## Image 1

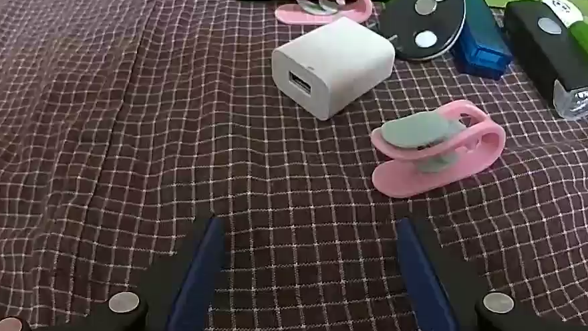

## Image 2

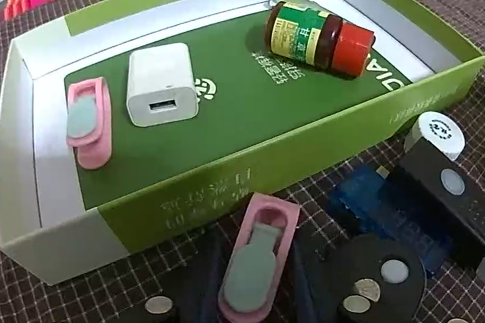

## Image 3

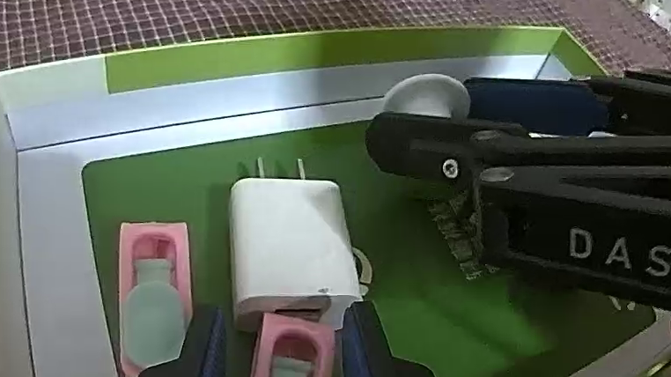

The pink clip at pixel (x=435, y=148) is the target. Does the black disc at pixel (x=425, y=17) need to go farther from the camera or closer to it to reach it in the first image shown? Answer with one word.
Closer.

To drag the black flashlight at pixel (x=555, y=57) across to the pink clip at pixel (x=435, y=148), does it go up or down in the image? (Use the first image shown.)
Down.

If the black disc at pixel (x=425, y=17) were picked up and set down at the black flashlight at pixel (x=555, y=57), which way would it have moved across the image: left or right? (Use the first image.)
Right.

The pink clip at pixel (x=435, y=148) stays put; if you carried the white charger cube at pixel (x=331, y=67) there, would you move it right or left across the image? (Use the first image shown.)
Right.

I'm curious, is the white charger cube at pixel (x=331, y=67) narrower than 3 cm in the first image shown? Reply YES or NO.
NO.

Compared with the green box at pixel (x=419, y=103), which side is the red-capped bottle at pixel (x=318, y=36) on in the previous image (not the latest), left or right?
Left.

